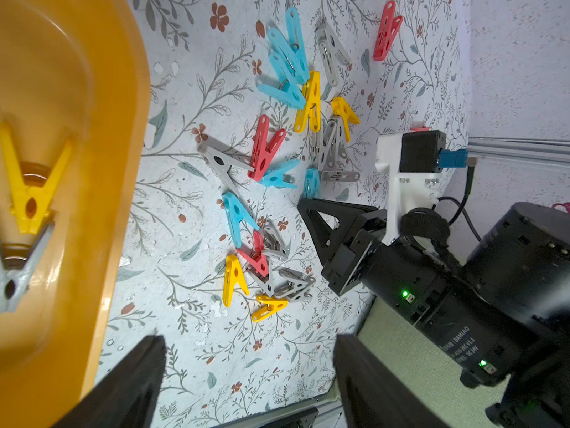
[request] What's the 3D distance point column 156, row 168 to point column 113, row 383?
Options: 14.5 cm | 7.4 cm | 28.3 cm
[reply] 14.5 cm
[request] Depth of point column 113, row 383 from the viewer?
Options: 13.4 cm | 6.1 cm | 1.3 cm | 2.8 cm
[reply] 6.1 cm
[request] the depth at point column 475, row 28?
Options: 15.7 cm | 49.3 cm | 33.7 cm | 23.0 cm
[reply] 49.3 cm
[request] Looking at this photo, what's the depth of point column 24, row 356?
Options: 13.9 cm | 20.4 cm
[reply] 13.9 cm
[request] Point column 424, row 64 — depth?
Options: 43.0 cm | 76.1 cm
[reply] 43.0 cm
